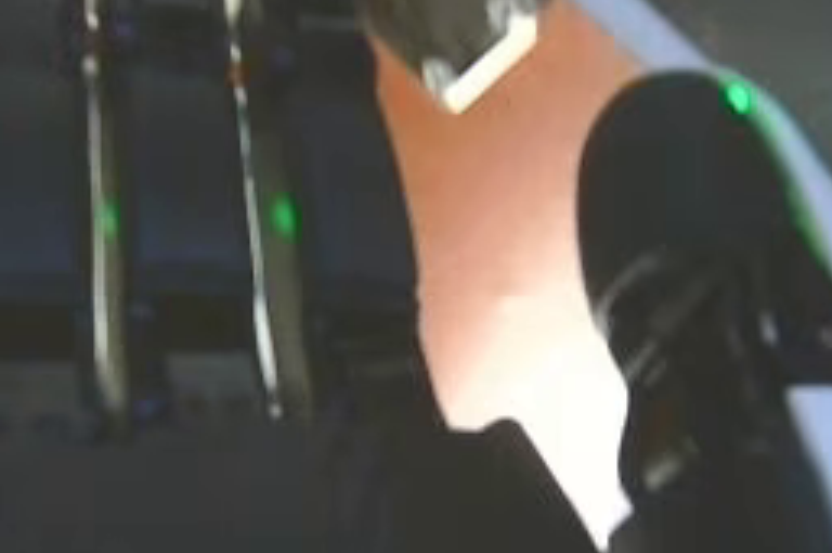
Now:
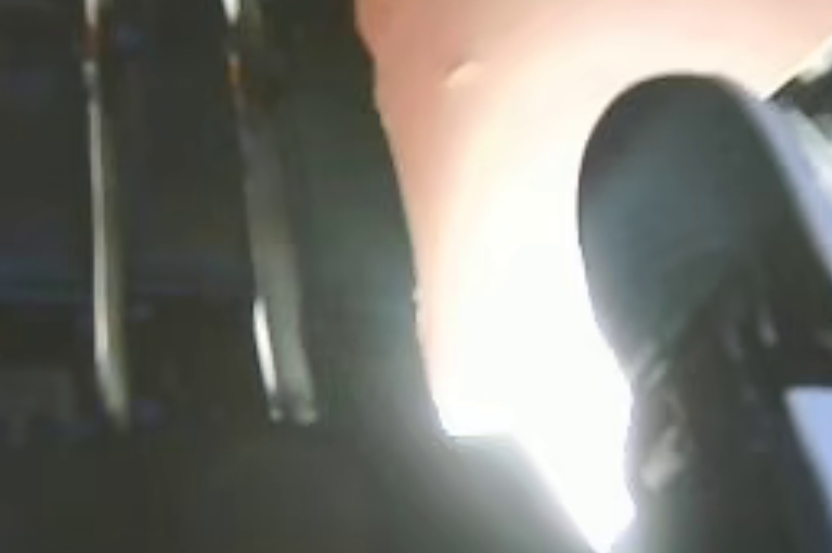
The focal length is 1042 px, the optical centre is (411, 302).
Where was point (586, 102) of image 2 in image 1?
hidden
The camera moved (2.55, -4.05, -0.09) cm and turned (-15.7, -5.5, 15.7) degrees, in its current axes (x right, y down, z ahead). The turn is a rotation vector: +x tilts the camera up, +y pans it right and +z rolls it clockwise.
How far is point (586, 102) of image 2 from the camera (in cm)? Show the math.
Same point in image 1: hidden, so can't triangulate
Estimated depth ≈ 22.3 cm
